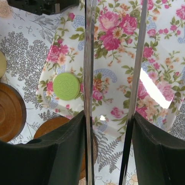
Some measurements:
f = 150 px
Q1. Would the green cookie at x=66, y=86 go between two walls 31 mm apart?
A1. No.

